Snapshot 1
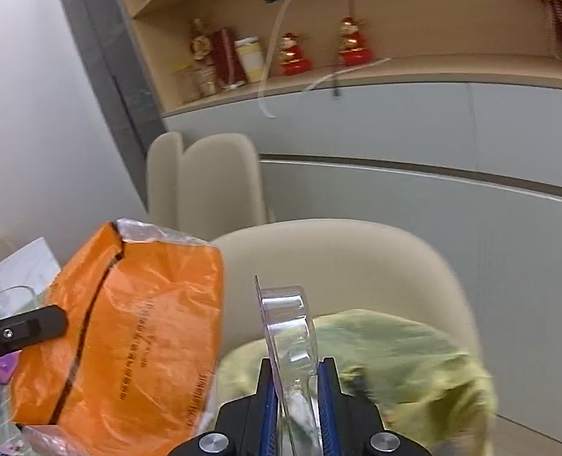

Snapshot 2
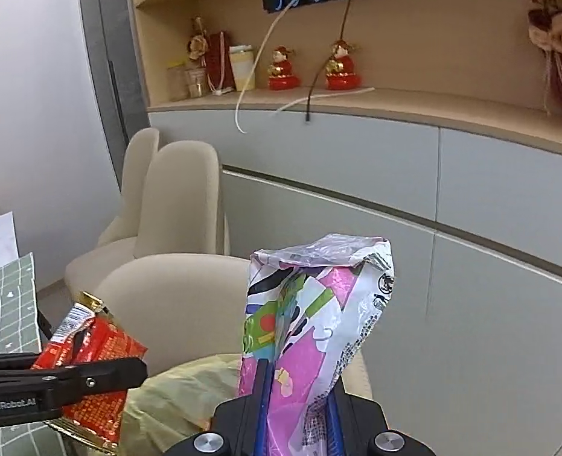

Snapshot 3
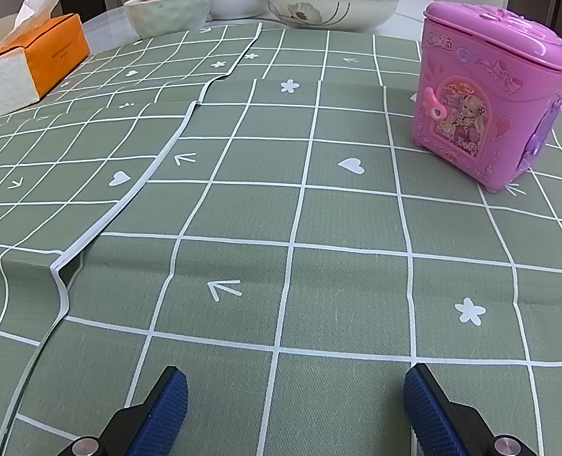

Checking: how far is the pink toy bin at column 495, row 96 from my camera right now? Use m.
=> About 0.151 m.
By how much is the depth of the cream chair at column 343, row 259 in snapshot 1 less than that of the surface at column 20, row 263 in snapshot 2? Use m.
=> 0.352 m.
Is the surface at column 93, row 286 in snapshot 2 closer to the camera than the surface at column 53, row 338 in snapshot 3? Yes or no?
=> No.
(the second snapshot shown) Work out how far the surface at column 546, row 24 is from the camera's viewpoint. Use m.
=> About 0.510 m.
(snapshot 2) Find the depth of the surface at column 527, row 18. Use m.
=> About 0.571 m.
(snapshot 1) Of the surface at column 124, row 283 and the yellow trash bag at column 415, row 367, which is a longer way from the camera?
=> The yellow trash bag at column 415, row 367.
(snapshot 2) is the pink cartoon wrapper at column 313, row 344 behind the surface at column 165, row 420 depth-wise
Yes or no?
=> No.
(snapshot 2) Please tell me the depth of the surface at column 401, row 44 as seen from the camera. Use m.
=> About 0.837 m.
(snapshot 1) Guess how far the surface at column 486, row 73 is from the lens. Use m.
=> About 0.530 m.
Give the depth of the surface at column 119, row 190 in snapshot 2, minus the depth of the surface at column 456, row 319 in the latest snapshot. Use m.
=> 2.153 m.
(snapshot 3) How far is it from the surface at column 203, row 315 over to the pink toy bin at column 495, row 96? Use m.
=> About 0.166 m.
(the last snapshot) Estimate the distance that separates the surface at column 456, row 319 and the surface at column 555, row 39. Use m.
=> About 0.159 m.
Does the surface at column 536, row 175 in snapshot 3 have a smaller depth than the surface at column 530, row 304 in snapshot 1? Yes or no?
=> Yes.
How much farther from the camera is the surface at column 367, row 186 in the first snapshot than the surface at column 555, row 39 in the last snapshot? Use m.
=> 0.734 m.
